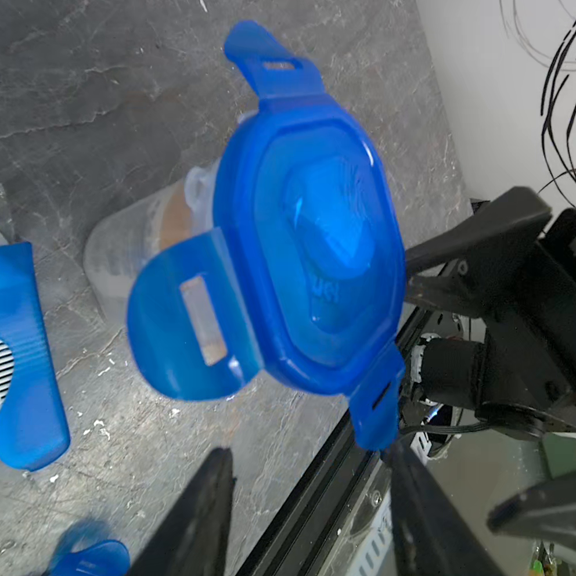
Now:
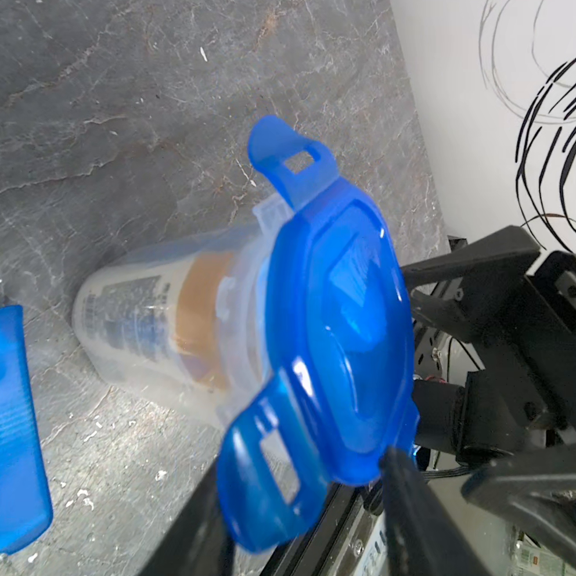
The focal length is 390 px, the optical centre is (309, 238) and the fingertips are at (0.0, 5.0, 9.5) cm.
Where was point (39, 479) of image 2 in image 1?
[55, 405]
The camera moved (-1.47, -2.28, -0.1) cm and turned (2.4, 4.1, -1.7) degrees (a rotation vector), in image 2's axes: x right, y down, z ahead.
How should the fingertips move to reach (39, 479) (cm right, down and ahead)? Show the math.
Same point in image 1: (55, 405)
Lens distortion: small
Corrected for the turn = (55, 405) rotated by (-2.4, -4.1, 1.7) degrees = (2, 426)
Disparity in y = 426 - 479 = -53 px
Pixels from centre = 426 - 238 = 188 px
Depth = (focal length * move down - pixels from centre * move ahead) / disparity = (390 * (-2.28) - 188 * (-0.1)) / (-53) = (-889.2 - (-18.8)) / (-53) = -870.4 / (-53) = 16.4 cm
Right of the camera ≈ -11.4 cm
Down from the camera ≈ 9.5 cm
From the fingertips = (right, down, depth) - fingertips = (-11.4, 9.5, 16.4) - (0.0, 5.0, 9.5) = (-11.4, 4.5, 6.9) cm
Between the fingers? no
